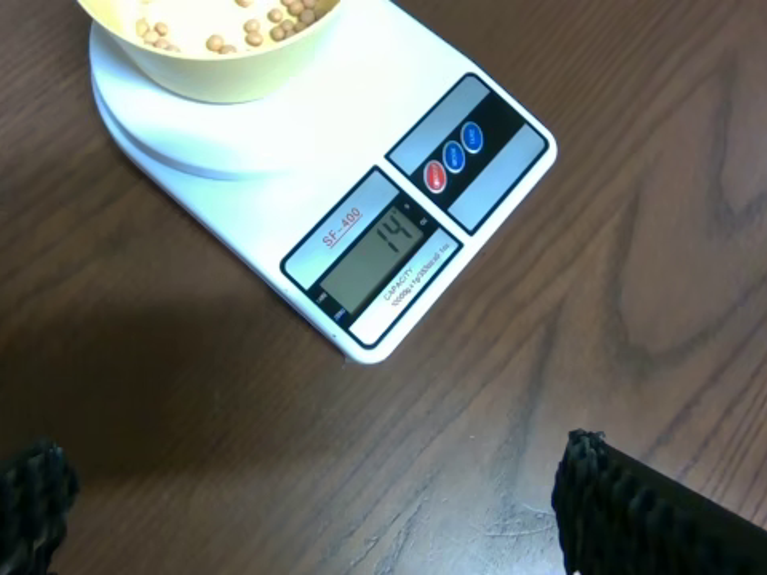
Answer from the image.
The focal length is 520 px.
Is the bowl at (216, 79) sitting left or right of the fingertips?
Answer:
Should be left.
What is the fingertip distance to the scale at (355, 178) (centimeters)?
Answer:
That's about 16.7 centimetres.
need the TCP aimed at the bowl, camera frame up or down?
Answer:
Up, in its own frame.
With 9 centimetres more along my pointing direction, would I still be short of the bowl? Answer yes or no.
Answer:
Yes
